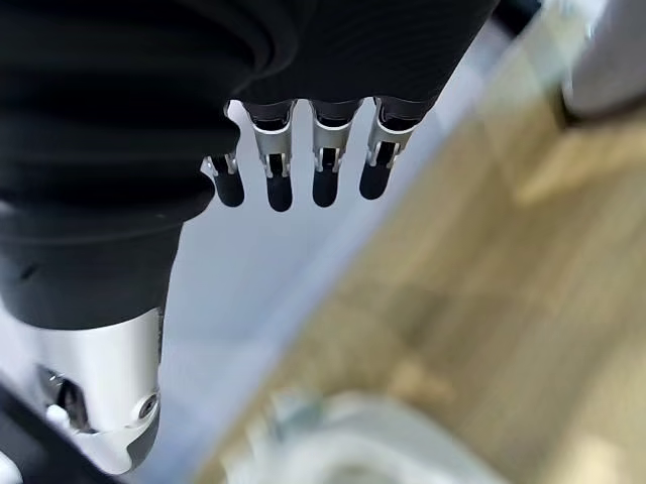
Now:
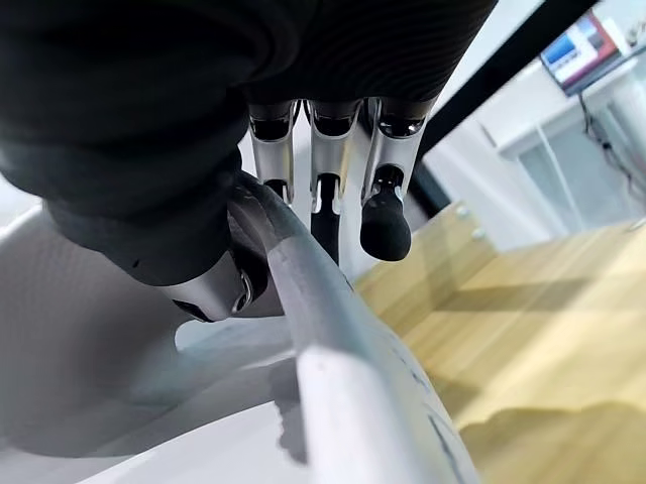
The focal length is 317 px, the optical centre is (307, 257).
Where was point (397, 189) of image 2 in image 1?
moved
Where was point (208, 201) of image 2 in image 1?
on the gripper
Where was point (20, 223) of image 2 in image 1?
out of view
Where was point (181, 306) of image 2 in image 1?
on the gripper
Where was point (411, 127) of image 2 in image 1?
on the gripper
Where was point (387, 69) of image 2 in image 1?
on the gripper
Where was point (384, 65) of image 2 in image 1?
on the gripper
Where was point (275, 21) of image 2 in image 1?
on the gripper
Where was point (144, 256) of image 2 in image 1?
on the gripper
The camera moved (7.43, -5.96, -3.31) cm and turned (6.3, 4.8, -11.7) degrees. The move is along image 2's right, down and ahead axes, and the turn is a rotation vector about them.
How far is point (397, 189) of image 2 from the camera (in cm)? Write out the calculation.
Same point in image 1: it moved, so can't triangulate
Estimated depth ≈ 13.8 cm
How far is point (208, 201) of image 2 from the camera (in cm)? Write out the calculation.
Same point in image 1: it moves with the camera, so can't triangulate
Estimated depth ≈ 6.4 cm
